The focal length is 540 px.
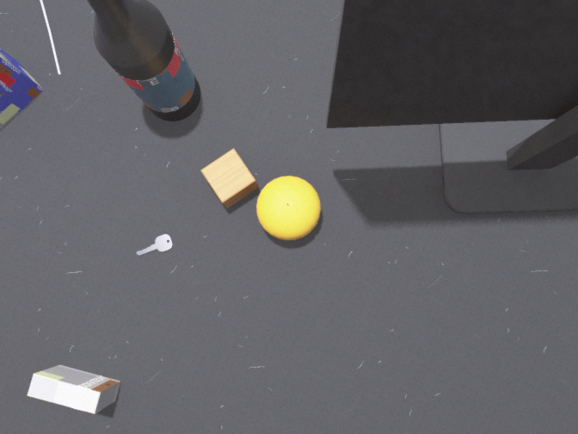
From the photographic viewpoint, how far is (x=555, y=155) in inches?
24.53

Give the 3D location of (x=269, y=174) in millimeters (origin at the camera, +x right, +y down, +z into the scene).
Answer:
(-26, -57, 720)

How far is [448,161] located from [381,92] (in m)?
0.269

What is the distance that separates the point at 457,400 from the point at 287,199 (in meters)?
0.333

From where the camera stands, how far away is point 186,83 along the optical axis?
657mm

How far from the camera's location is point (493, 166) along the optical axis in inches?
27.68

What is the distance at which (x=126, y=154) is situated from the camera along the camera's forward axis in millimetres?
729

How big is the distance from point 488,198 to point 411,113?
0.749 feet

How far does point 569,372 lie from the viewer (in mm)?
679

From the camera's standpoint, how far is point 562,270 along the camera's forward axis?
27.34 inches

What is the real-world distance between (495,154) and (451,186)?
73mm

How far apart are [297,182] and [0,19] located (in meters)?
0.494

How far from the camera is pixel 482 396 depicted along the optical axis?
2.226ft

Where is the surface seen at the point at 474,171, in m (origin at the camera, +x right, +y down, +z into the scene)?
(0.242, -0.059, 0.703)

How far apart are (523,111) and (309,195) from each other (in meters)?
0.250

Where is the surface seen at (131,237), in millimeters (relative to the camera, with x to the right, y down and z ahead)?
(-211, 27, 716)

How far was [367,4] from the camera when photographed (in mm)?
320

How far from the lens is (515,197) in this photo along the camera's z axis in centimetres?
69.7
